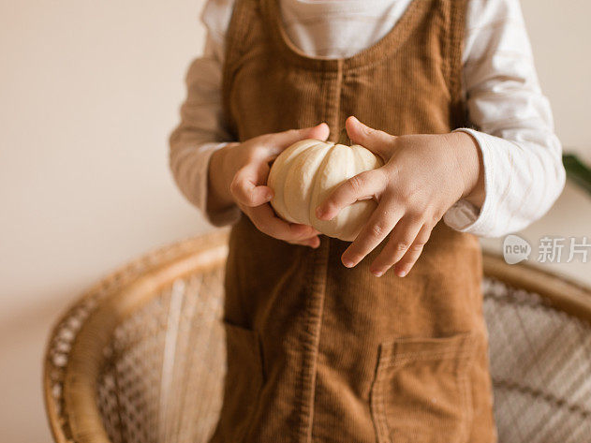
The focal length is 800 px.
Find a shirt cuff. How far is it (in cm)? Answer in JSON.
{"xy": [492, 197], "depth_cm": 53.3}
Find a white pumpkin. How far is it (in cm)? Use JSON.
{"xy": [317, 183], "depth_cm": 48.3}
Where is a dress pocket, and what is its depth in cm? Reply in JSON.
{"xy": [422, 397], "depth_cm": 64.0}
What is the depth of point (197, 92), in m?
0.678
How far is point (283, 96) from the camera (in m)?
0.585
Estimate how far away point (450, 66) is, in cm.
56.5
